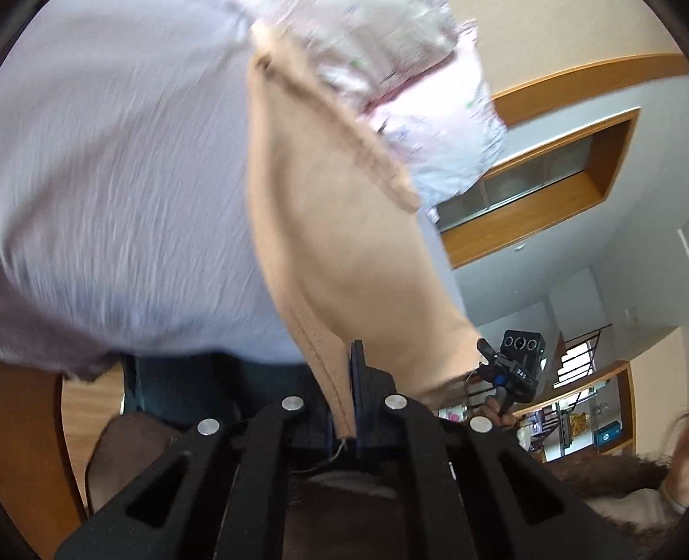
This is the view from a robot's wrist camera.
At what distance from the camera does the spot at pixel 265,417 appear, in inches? approximately 2.8 in
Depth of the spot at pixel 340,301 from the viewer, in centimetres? approximately 16.0 cm
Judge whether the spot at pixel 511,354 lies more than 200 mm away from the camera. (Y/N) Y
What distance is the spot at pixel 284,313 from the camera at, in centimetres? approximately 10.4 cm
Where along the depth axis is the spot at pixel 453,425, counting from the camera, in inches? approximately 2.8 in
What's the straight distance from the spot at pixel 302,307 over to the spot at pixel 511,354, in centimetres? approximately 44.6 cm
